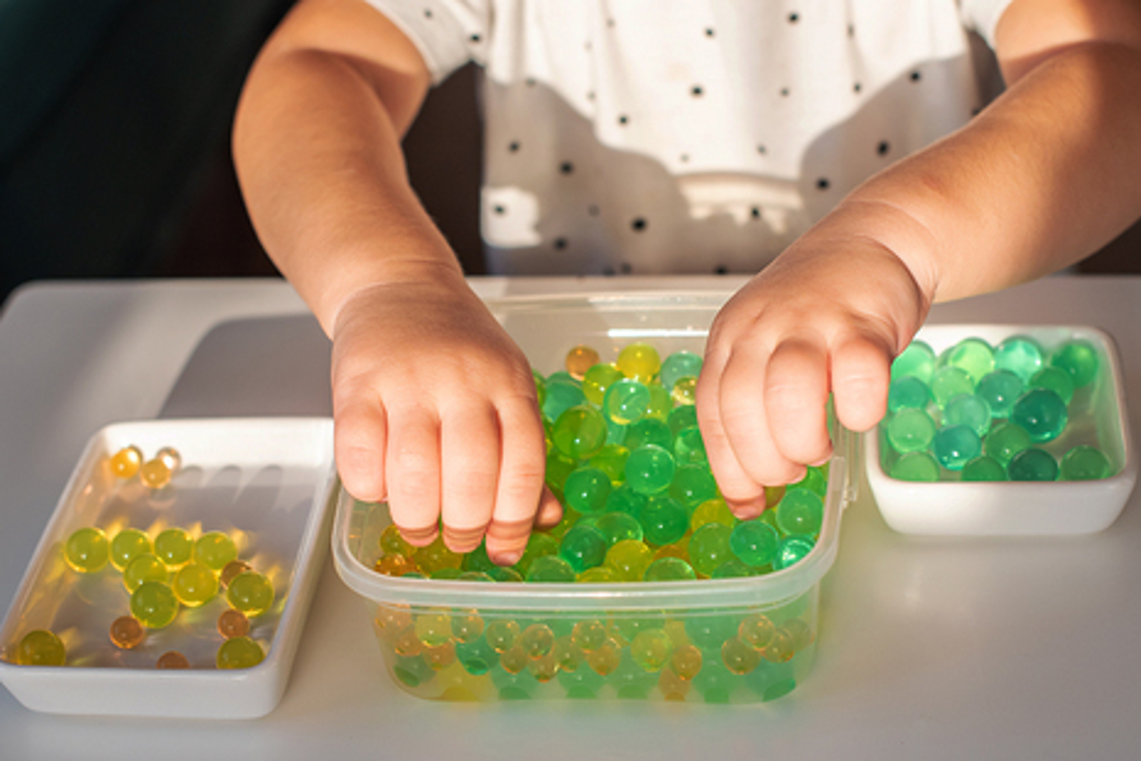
Query: Tell me if the clear plastic container at 595,605 is wider than 30cm. Write 1 for yes and 0 for no.
Result: 0
Query: Tell me how far it is between the white square bowl at 1019,494 and the clear plastic container at 595,605.
Result: About 14.7cm.
Query: Is the breadth of the white square bowl at 1019,494 smaller than 20cm? Write 1 for yes and 0 for no.
Result: 1
Query: For this image, determine the depth of the white square bowl at 1019,494.
Result: About 50.3cm.
